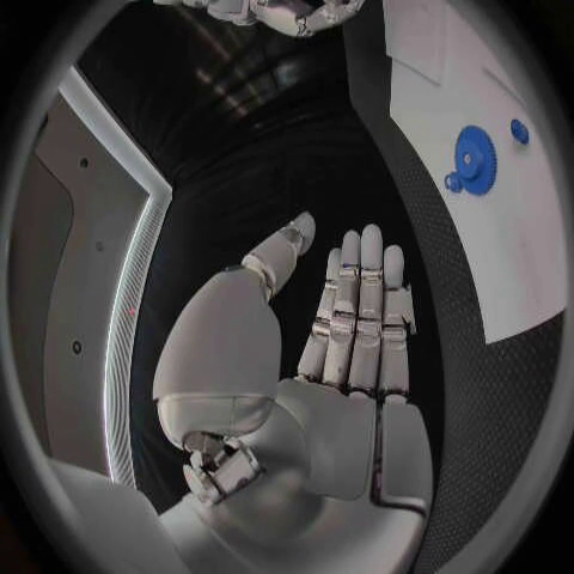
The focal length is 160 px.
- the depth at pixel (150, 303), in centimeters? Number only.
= 119.2
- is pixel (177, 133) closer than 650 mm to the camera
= no
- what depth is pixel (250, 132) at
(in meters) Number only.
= 1.051
